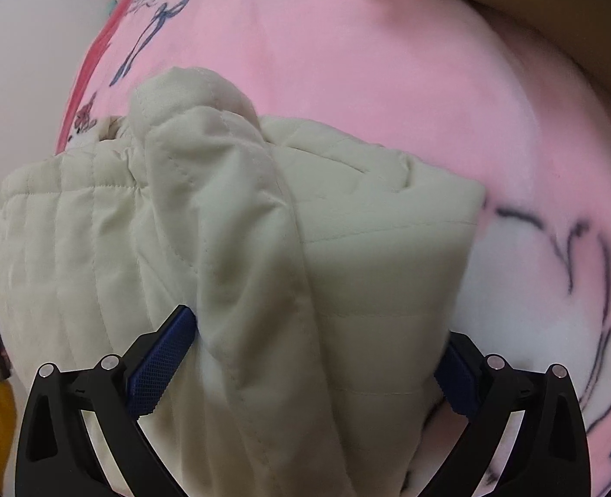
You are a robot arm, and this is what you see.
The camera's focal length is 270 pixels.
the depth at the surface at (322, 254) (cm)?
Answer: 9.0 centimeters
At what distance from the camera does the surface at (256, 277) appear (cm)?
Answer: 8.7 centimeters
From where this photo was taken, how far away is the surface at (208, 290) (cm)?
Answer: 9.0 centimeters
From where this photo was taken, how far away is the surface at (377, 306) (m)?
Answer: 0.085 meters
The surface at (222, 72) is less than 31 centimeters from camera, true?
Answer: yes
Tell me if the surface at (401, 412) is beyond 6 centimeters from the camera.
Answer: yes
